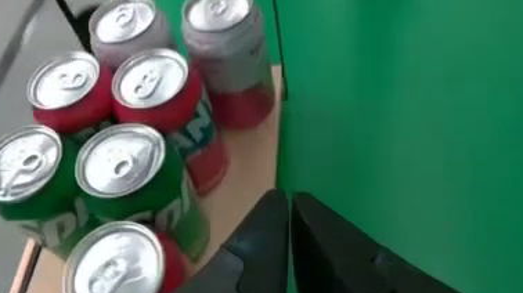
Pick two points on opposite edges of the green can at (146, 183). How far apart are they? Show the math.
Physical span ≈ 8.6 cm
Edge pixels: (80, 155), (198, 205)
Span in the image = √((198 − 80)² + (205 − 155)²) = 128 px
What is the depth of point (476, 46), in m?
0.49
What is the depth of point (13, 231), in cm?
139.3
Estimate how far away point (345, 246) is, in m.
0.07
